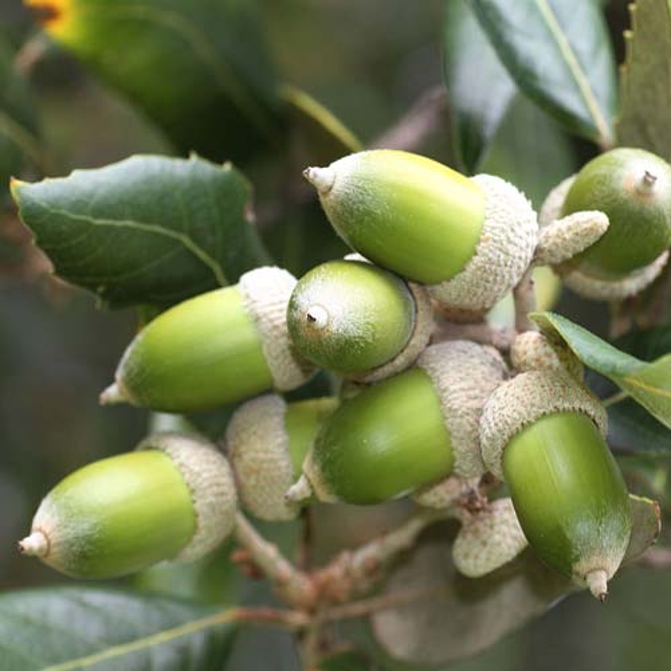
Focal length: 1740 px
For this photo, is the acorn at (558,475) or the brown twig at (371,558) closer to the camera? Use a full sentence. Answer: Of the acorn at (558,475) and the brown twig at (371,558), the one in front from the camera's view is the acorn.
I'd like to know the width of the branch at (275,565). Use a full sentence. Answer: Side to side, the width of the branch at (275,565) is about 3 millimetres.
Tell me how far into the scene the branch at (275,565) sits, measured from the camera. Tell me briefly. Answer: The branch at (275,565) sits 226 millimetres from the camera.
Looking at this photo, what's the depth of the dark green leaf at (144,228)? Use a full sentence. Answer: The distance from the camera to the dark green leaf at (144,228) is 210 millimetres.
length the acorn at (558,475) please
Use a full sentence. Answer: Measured along its longest side, the acorn at (558,475) is about 25 millimetres.
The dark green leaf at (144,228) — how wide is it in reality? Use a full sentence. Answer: Measured across, the dark green leaf at (144,228) comes to 18 millimetres.
